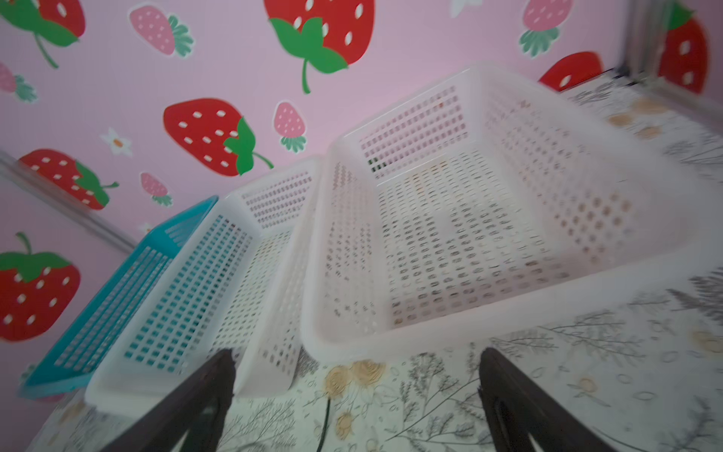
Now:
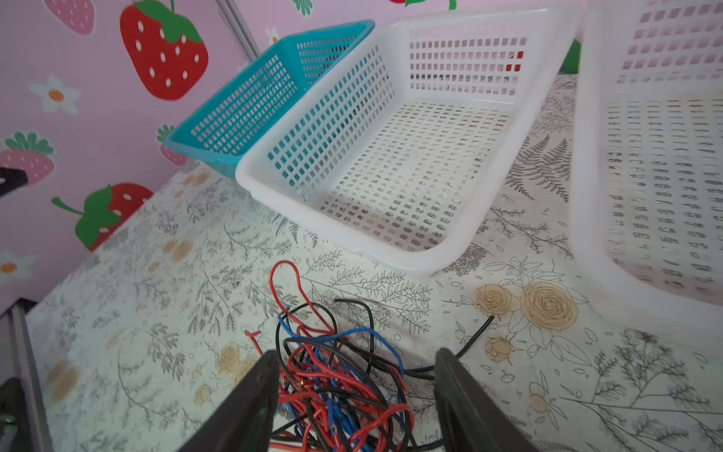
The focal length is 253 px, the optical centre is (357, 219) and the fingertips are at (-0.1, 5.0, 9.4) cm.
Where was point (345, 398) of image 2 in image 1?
out of view
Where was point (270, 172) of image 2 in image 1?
[131, 370]
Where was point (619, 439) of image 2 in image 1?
[421, 449]
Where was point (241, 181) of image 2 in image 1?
[93, 398]
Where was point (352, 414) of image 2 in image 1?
out of view
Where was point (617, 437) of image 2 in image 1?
[420, 449]
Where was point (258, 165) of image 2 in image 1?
[114, 371]
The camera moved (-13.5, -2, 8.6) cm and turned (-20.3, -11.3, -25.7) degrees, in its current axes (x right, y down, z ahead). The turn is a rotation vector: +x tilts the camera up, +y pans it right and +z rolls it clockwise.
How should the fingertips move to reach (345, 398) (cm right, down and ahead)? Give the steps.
In image 1: out of view, so can't triangulate
Depth by eye ~ 18.4 cm
Right of the camera ~ -0.9 cm
Down from the camera ~ 12.2 cm
Offset = (right, down, depth) - fingertips = (-0.9, 12.2, 18.4) - (-0.1, 5.0, 9.4) = (-0.8, 7.2, 9.0) cm
Between the fingers? no
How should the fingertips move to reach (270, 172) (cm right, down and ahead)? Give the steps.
In image 1: (131, 370)
Lens distortion: small
Without the rotation = (131, 370) rotated by (20.3, 11.3, 25.7) degrees = (202, 179)
Shift in x = 202 - 270 = -68 px
Pixels from centre = 202 - 357 = -155 px
Depth = (focal length * move right - pixels from centre * move ahead) / shift = (253 * (-13.5) - (-155) * 8.6) / (-68) = (-3415.5 - (-1333)) / (-68) = -2082.5 / (-68) = 30.6 cm
Right of the camera ~ -10.6 cm
Down from the camera ~ -5.4 cm
Offset = (right, down, depth) - fingertips = (-10.6, -5.4, 30.6) - (-0.1, 5.0, 9.4) = (-10.5, -10.4, 21.2) cm
Between the fingers? no
